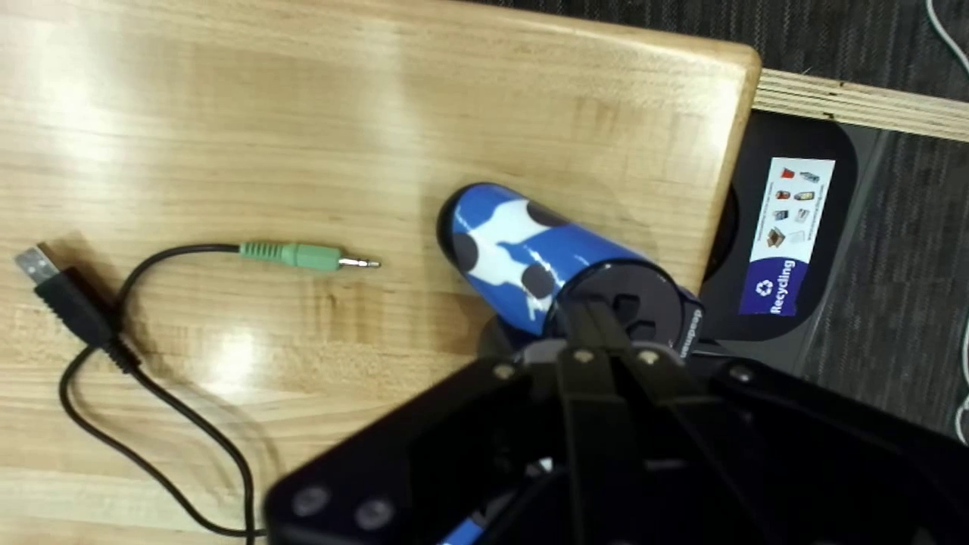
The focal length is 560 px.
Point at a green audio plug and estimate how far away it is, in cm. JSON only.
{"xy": [292, 255], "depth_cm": 20.4}
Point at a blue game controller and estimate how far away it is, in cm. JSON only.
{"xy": [563, 261], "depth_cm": 16.8}
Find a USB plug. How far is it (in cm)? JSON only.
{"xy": [75, 307], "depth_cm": 20.5}
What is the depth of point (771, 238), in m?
0.708
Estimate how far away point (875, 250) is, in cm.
129.7
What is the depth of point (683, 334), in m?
0.177
